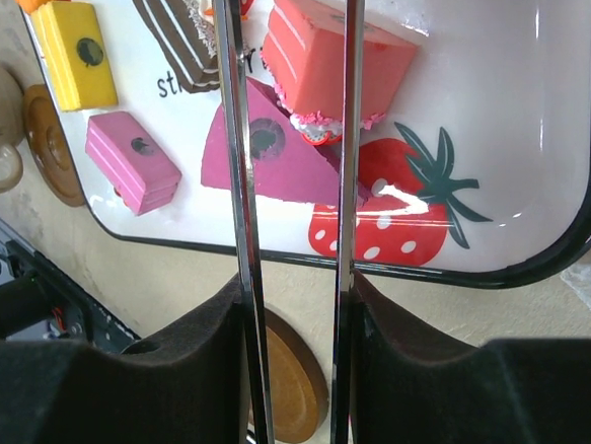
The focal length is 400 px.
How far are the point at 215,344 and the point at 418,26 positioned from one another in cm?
13.5

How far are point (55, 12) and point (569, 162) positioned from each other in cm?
29.0

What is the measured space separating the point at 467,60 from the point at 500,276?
80mm

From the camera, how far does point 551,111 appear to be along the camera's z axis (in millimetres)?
129

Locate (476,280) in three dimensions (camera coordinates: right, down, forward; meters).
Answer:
(0.070, 0.023, 0.152)

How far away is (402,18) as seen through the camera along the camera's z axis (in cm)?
15.1

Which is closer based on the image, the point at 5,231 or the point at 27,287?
the point at 27,287

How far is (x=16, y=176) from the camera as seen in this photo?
368mm

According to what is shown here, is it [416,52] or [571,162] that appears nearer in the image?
[571,162]

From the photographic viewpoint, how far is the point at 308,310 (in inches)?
9.56

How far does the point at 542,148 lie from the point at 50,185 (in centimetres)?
41.1

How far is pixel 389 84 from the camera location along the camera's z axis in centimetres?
15.1

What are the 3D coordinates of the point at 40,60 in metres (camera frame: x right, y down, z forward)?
(-0.192, -0.121, 0.300)

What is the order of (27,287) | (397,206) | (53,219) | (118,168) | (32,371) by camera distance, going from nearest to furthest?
(32,371)
(397,206)
(118,168)
(53,219)
(27,287)

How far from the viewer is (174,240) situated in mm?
275

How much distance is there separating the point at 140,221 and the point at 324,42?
0.227 meters

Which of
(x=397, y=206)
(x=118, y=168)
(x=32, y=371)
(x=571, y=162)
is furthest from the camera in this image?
(x=118, y=168)

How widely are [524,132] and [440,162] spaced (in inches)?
1.26

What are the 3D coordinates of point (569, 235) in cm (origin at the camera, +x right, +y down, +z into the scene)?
(9.1, 0.5, 13.0)

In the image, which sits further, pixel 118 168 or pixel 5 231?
pixel 5 231

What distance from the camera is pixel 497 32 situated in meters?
0.134

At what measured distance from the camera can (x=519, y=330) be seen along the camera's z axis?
167 mm

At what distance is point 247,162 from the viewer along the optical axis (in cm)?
9.9
